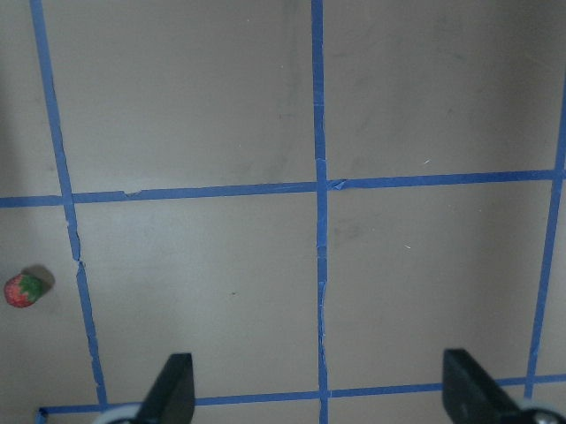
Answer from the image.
The gripper's remaining advance to be level with the red strawberry is 21.7 cm.
In this image, the red strawberry sits on the gripper's left.
